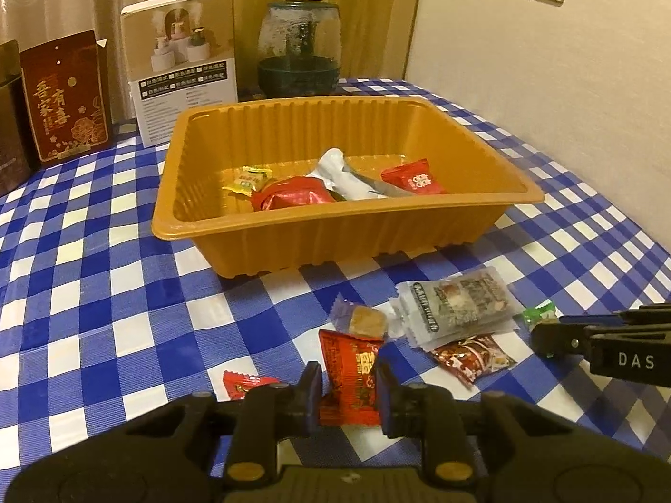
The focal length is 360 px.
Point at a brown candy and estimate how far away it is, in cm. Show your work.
Position in the image: (367, 321)
Edge pixels: (331, 309), (387, 333)
Span in the image = √((387 − 331)² + (333 − 309)²) = 61 px
Real span ≈ 3.8 cm
Depth = focal length × real span / span in the image = 360 × 3.8 / 61 = 22.4 cm
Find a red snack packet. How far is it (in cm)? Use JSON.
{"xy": [353, 363], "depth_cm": 15.8}
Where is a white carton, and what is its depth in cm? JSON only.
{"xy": [184, 73], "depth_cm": 33.5}
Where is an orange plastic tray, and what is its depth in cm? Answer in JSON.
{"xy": [312, 240], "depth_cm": 22.5}
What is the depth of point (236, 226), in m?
0.18
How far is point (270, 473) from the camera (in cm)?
6.0
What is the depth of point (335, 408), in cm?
15.2
